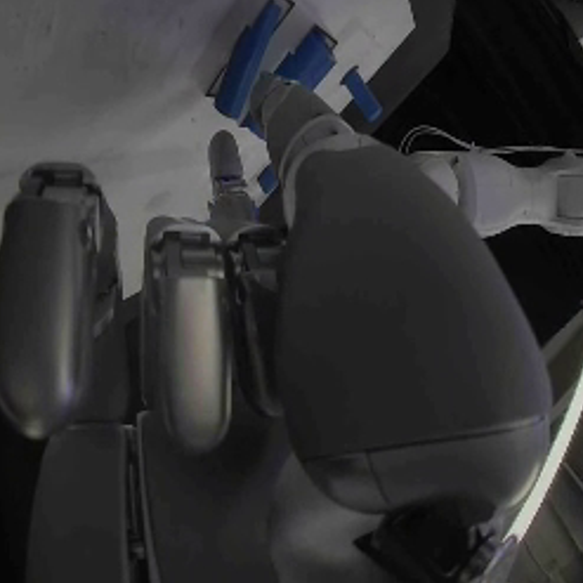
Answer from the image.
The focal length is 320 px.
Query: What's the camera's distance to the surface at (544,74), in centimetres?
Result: 99.6 centimetres
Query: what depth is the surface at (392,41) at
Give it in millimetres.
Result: 289 millimetres
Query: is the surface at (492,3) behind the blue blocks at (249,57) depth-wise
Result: Yes
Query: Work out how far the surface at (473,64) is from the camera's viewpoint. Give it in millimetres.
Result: 1129 millimetres
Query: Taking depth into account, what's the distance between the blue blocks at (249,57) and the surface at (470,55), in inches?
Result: 58.9 inches
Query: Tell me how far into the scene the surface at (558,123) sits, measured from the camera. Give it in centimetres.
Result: 103.3 centimetres
